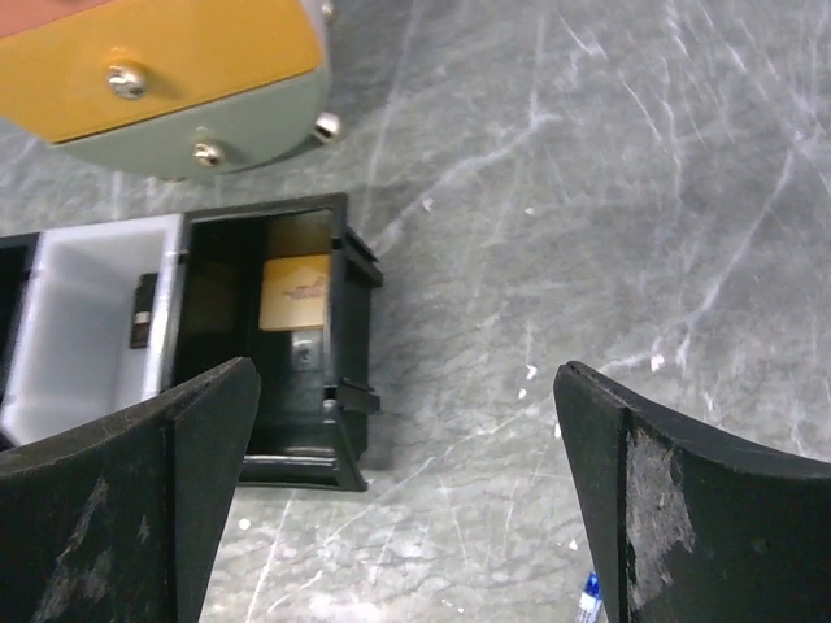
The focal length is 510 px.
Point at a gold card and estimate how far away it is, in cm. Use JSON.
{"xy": [295, 282], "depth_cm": 38.9}
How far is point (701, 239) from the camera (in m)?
0.333
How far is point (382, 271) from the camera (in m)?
0.383
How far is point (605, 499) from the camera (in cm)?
10.9
